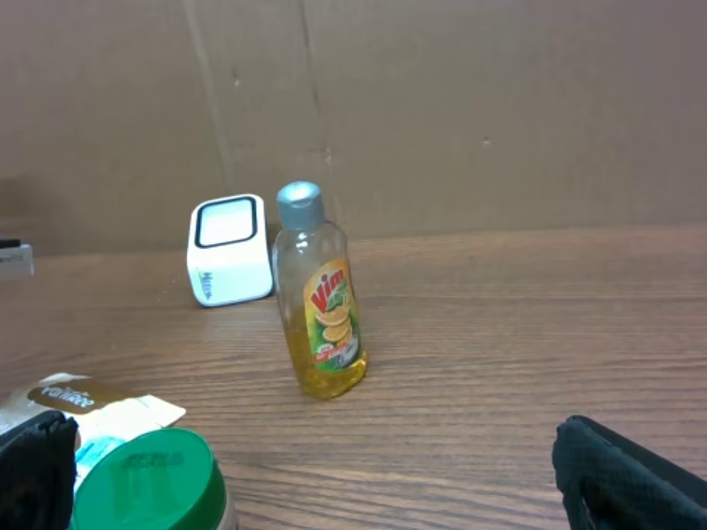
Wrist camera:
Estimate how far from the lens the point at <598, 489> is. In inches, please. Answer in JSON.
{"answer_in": 3}
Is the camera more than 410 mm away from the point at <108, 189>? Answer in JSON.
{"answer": true}
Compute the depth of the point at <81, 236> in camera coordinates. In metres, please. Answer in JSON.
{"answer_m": 0.74}
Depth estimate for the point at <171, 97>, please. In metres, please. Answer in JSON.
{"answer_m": 0.61}
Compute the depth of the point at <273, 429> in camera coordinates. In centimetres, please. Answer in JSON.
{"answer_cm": 35}
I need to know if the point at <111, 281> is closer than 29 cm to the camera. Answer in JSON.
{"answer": false}
